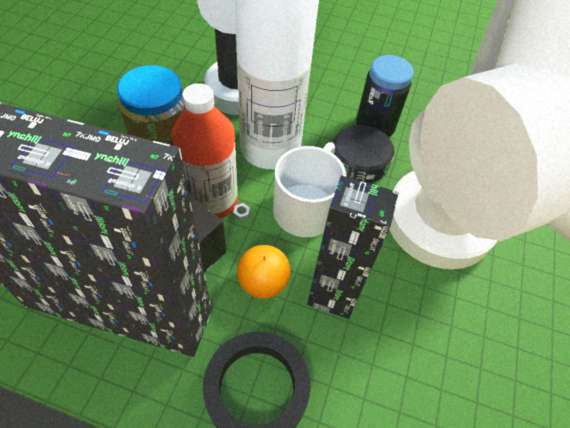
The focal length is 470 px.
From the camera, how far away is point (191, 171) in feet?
1.710

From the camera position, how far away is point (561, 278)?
1.902 ft

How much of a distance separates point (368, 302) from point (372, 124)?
262mm

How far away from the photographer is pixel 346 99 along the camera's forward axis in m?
0.741

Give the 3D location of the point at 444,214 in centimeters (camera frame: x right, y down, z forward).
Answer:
(18.5, 0.1, 53.9)

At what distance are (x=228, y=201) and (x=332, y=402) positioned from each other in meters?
0.263

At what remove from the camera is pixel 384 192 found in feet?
1.275

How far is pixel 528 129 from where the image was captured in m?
0.250

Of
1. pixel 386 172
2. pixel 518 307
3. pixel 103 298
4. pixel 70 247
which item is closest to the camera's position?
pixel 70 247

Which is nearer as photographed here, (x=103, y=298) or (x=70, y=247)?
(x=70, y=247)

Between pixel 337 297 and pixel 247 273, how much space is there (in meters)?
0.101

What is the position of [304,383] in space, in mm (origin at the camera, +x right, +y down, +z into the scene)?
(19, 171, 468)

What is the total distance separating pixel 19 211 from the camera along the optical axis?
318 mm

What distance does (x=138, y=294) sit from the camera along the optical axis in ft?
1.272

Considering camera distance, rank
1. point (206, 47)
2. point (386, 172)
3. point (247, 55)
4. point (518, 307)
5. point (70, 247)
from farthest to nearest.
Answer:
point (206, 47)
point (386, 172)
point (518, 307)
point (247, 55)
point (70, 247)

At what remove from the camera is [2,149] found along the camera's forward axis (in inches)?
11.52

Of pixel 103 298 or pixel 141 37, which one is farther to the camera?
pixel 141 37

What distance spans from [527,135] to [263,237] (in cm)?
38.1

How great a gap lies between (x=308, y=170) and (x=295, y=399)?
0.932 ft

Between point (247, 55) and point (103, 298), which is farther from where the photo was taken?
point (247, 55)

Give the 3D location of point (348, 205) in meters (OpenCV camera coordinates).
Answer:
(0.052, -0.007, 0.379)

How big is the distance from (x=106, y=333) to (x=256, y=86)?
32.2cm

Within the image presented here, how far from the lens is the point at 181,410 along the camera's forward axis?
0.470m
